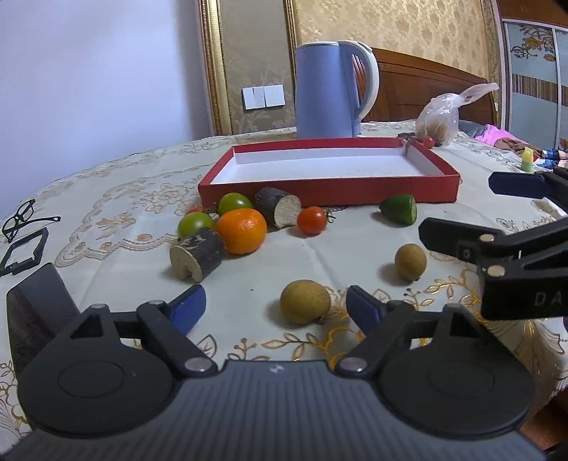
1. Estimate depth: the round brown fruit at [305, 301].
The round brown fruit at [305, 301] is at a depth of 148 millimeters.
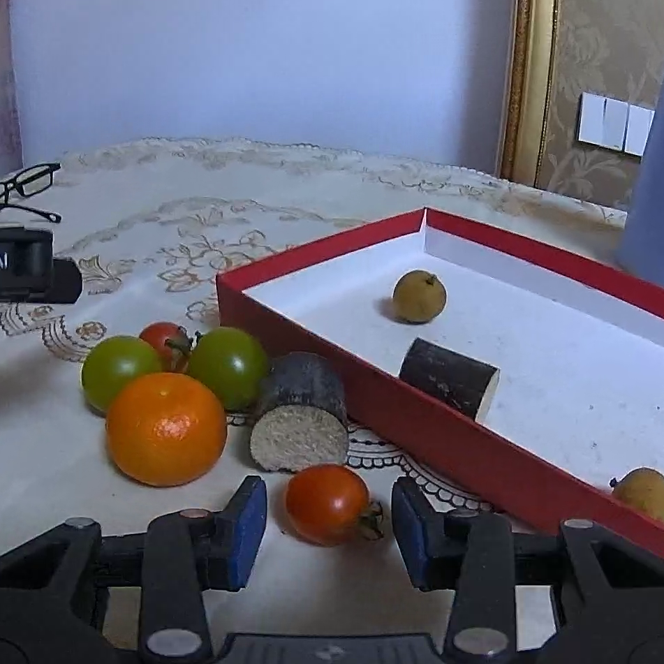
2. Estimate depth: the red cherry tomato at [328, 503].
The red cherry tomato at [328, 503] is at a depth of 155 millimeters.
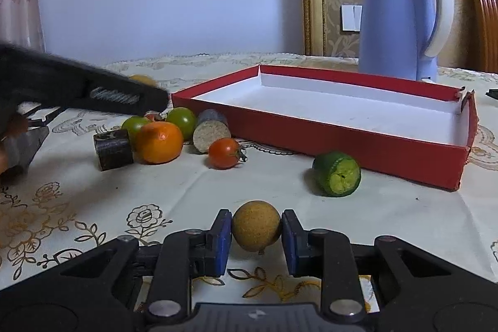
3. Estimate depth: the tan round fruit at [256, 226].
The tan round fruit at [256, 226] is at a depth of 129 millimeters.
